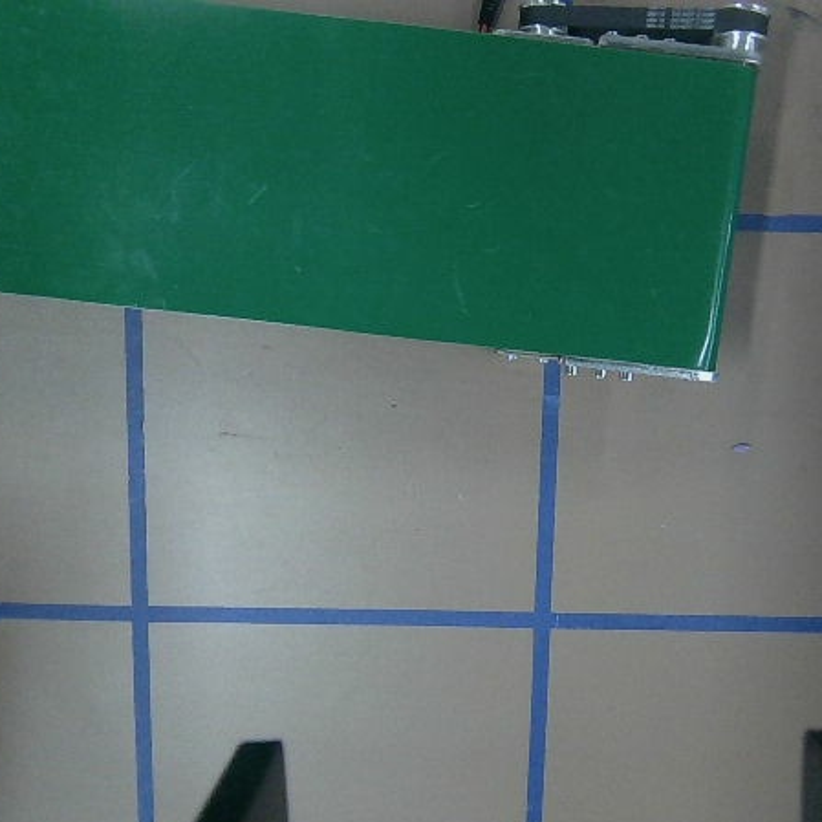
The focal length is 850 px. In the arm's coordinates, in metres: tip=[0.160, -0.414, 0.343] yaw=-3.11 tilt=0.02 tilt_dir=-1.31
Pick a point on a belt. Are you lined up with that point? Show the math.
Belt: pixel (306, 165)
Spot straight below the gripper: (499, 490)
Offset right in the image ≈ -0.095 m
Offset up in the image ≈ 0.174 m
Image right, in the arm's axes = (cos(yaw), sin(yaw)) = (cos(-3.11), sin(-3.11)) = (-1.000, -0.032)
Image up, in the arm's axes = (-sin(yaw), cos(yaw)) = (0.032, -1.000)
Move = offset right × image right + offset up × image up = -0.095 × (-1.000, -0.032) + 0.174 × (0.032, -1.000) = (0.101, -0.171) m
Goal = tip + move = (0.160, -0.414) + (0.101, -0.171) = (0.261, -0.585) m
Length of the move = √(0.101² + (-0.171)²) = 0.199 m
Lined up (within 0.02 m)? 0.199 ≥ 0.02, so no
